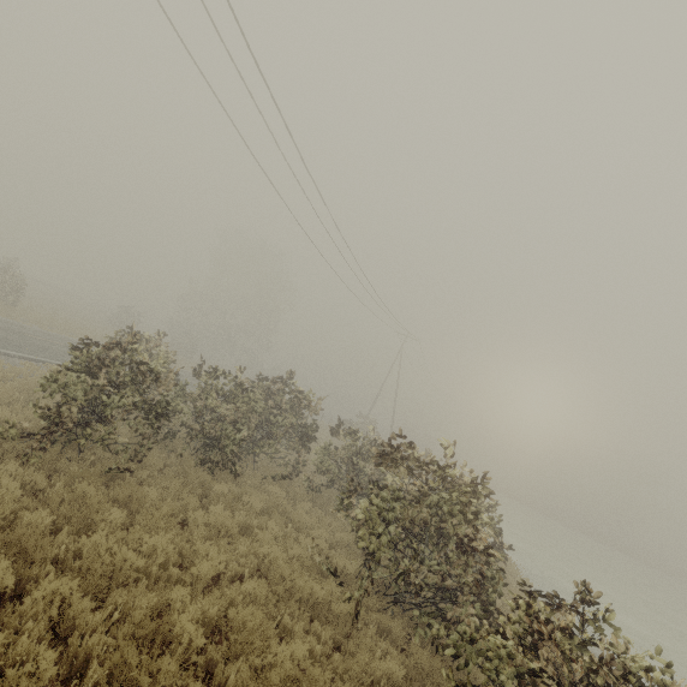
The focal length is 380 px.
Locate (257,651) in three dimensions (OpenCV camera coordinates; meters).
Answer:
(-1.17, 4.19, 5.28)

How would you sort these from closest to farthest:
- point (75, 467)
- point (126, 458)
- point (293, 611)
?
point (293, 611)
point (75, 467)
point (126, 458)

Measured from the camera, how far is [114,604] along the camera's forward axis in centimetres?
534

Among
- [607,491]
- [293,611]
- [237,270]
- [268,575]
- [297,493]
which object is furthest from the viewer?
[607,491]

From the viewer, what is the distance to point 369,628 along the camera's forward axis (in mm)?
7466

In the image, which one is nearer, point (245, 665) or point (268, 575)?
point (245, 665)

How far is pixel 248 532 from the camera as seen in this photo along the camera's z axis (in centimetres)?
933

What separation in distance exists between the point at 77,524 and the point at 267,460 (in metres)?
9.66

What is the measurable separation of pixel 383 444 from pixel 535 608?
3.88m

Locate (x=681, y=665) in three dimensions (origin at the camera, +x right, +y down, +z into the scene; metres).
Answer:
(13.25, 12.65, 15.35)

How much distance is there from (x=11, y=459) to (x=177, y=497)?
3.22 m

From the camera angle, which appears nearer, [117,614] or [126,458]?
[117,614]

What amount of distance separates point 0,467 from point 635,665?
9.94m

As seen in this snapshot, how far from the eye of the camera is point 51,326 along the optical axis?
25183 millimetres

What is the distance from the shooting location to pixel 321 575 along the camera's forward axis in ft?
29.3

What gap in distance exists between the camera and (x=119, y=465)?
8844 millimetres

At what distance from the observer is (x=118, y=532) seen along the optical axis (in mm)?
6409

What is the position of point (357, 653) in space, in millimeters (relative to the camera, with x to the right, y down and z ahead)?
(207, 4730, 5925)

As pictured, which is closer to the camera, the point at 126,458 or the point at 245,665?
the point at 245,665

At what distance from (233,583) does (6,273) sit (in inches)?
1052

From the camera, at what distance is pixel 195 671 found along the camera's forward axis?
5.04 metres

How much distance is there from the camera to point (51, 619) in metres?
4.73
